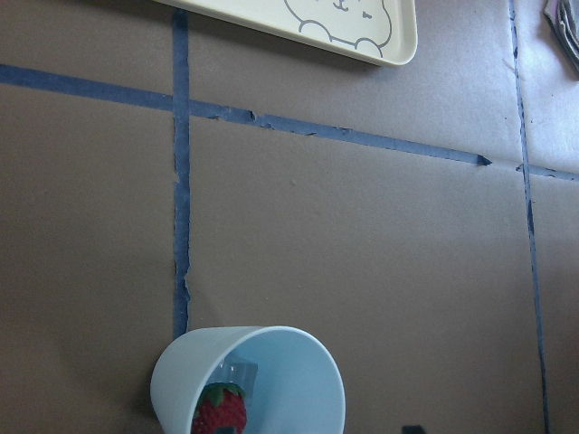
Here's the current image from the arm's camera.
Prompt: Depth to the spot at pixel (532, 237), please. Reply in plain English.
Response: The distance from the camera to the spot at pixel (532, 237) is 46.0 cm.

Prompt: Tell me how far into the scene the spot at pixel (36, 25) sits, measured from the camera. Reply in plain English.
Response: The camera sees the spot at pixel (36, 25) at a depth of 21.2 cm.

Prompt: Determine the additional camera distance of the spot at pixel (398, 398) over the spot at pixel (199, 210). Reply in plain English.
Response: The front-to-back separation from the spot at pixel (199, 210) back to the spot at pixel (398, 398) is 7.5 cm.

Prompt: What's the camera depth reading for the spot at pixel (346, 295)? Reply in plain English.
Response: The spot at pixel (346, 295) is at a depth of 30.6 cm.

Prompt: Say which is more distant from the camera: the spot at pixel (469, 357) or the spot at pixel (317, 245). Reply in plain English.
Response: Of the pair the spot at pixel (469, 357) and the spot at pixel (317, 245), the one farther out is the spot at pixel (469, 357).

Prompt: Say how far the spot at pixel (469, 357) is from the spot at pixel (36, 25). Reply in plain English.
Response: Between the spot at pixel (469, 357) and the spot at pixel (36, 25), the distance is 40.1 cm.

